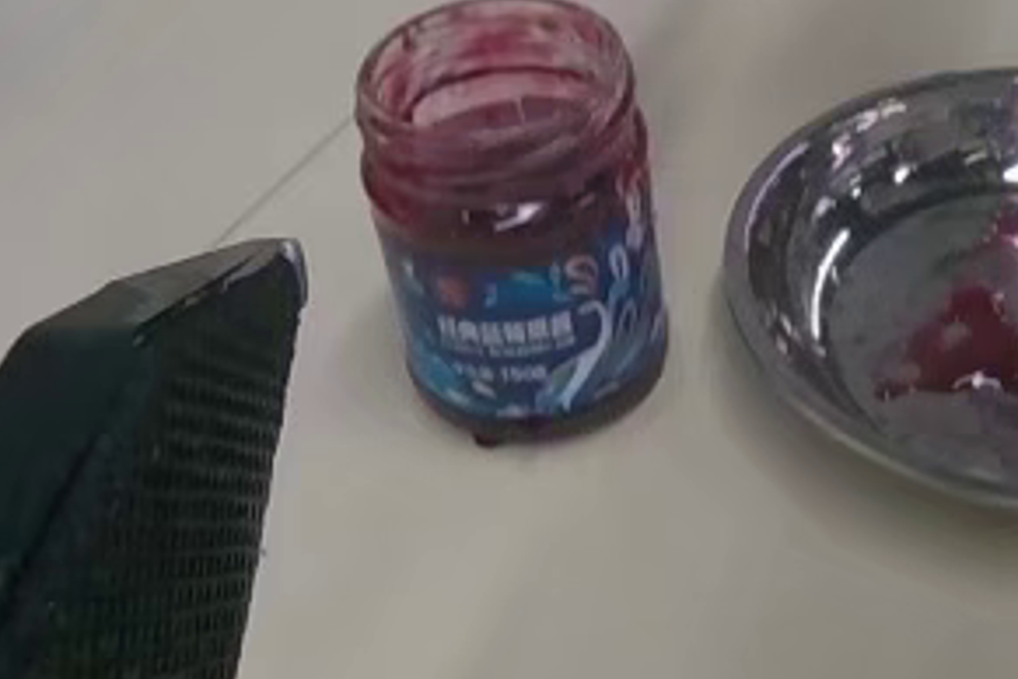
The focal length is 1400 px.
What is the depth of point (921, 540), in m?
0.260
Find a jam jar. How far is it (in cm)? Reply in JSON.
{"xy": [505, 138], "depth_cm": 24.4}
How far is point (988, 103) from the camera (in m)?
0.329
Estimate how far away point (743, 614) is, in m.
0.250
